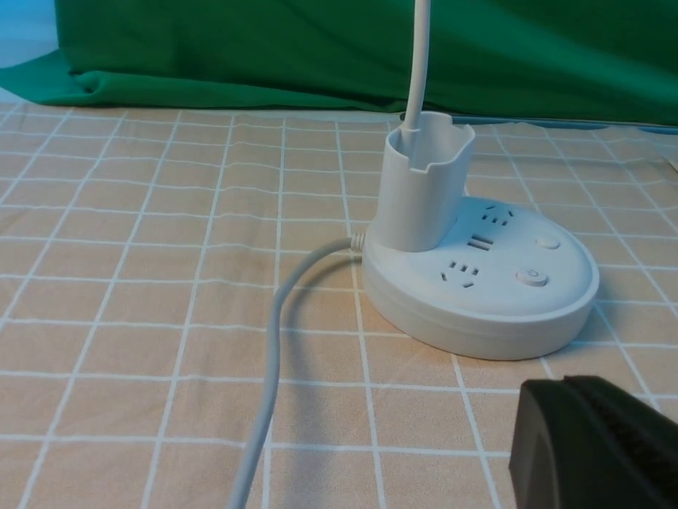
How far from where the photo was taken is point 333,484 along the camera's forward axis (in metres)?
0.279

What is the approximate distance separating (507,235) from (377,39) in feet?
0.941

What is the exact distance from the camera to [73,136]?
0.550 metres

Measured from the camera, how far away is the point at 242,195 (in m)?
0.485

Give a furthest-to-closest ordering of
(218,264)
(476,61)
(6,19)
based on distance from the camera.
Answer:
(6,19), (476,61), (218,264)

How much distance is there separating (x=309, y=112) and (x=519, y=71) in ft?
0.651

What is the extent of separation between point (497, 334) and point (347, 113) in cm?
35.5

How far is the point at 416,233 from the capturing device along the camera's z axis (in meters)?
0.368

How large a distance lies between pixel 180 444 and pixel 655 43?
561mm

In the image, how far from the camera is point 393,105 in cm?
64.1

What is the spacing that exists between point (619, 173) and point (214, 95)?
0.368 metres

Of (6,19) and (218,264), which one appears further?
(6,19)

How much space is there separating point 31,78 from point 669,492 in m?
0.683

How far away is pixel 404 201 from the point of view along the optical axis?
0.358 meters

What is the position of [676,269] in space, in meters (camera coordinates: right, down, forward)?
(0.224, 0.010, 0.443)

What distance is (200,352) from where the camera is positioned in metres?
0.340

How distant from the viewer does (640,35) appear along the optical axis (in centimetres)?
61.0

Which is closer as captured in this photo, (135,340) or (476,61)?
(135,340)

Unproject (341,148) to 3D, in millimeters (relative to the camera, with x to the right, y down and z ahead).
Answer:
(2, -92, 567)

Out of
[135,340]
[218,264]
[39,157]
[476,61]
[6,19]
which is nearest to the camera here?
[135,340]

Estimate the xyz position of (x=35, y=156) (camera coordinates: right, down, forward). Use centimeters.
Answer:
(-24.0, -7.8, 51.2)

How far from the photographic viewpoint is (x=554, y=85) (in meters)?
0.622

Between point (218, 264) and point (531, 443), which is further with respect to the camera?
point (218, 264)
